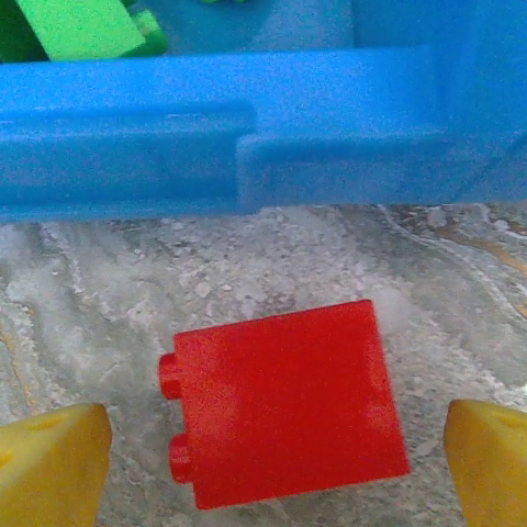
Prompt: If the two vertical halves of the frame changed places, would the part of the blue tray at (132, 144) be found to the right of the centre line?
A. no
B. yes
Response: B

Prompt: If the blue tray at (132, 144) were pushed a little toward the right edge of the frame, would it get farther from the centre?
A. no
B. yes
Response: A

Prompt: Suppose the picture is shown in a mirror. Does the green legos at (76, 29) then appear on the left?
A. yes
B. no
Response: B

